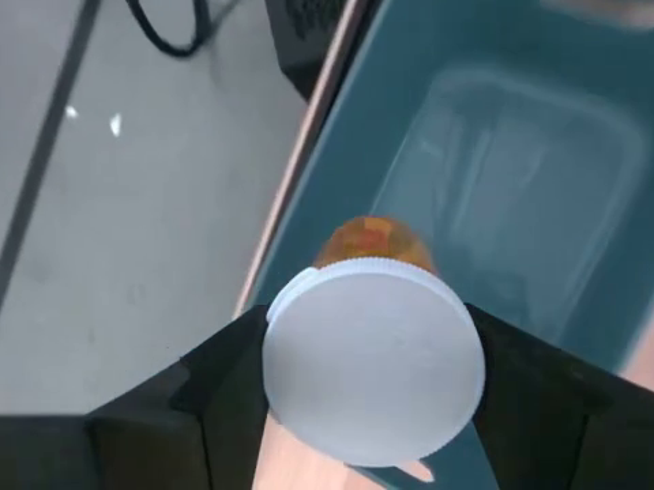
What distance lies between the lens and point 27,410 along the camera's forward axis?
4.268 ft

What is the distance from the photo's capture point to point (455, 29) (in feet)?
0.67

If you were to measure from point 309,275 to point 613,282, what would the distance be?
16.9 cm

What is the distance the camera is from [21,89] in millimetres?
1363

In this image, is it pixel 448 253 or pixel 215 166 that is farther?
pixel 215 166

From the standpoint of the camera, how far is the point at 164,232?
1204mm

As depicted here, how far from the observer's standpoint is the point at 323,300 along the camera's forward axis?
0.08m

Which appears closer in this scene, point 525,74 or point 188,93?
point 525,74

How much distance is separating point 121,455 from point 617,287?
0.21 m

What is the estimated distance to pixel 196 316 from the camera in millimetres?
1164

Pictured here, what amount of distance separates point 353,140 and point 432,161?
6.5cm

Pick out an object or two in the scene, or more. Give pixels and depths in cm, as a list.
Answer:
- held orange bottle (372, 357): 8.4 cm

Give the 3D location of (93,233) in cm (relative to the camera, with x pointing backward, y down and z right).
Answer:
(-126.9, -3.3, -67.7)

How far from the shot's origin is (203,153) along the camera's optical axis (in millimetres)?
1182

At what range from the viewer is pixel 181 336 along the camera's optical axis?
117.3 cm

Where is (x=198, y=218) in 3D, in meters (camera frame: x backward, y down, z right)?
(-1.178, -0.071, -0.344)

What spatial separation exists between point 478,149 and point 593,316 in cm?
9.8

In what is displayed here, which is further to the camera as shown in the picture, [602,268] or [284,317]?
[602,268]
